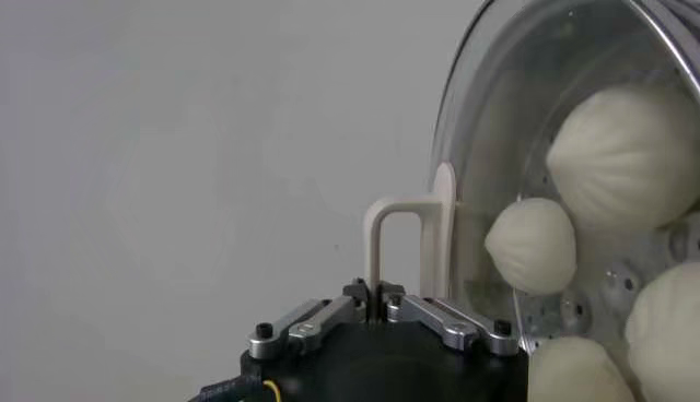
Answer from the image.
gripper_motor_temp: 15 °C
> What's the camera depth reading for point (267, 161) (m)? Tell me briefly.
That's 0.495 meters.
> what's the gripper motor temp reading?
15 °C
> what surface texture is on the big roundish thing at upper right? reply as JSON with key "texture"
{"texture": "pleated folds"}
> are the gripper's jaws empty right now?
No, they're on a handle.
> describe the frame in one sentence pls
A black and silver gripper holds the cream handle of a clear round container with pale buns in it, against a plain grey background.
